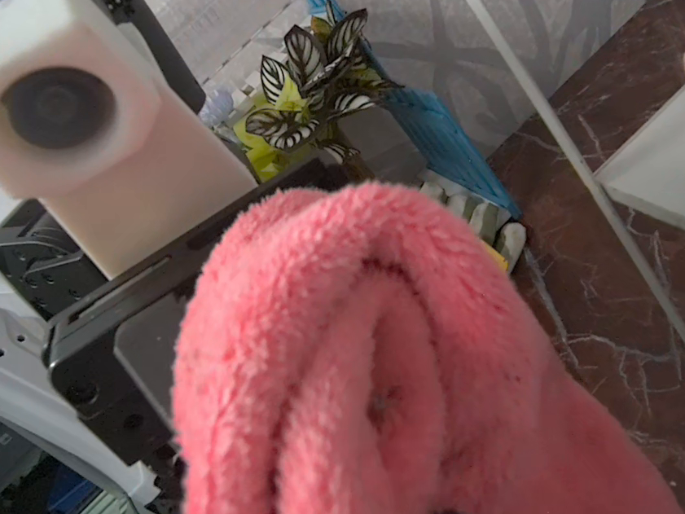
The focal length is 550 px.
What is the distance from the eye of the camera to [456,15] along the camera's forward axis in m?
0.730

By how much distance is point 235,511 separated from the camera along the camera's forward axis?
71mm

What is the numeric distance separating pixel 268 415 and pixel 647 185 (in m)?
0.264

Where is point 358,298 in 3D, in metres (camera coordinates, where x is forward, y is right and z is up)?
(0.083, 0.002, -0.006)

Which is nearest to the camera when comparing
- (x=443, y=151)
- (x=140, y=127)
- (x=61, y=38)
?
(x=61, y=38)

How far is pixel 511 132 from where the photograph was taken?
30.93 inches

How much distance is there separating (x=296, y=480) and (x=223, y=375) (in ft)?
0.051

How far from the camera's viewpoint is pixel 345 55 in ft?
1.775

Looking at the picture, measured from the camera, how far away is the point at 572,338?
1.543 feet

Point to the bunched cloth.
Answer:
(371,401)

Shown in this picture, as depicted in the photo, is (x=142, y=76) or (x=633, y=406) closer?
(x=142, y=76)

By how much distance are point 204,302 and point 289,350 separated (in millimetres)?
17

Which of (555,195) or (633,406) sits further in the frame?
(555,195)

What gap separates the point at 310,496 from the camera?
7.1cm

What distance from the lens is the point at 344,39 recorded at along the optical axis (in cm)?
55.7

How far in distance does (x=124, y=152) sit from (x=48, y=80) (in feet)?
0.076

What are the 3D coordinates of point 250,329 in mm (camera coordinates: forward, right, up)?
(76, -13, -9)

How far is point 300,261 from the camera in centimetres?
7.9
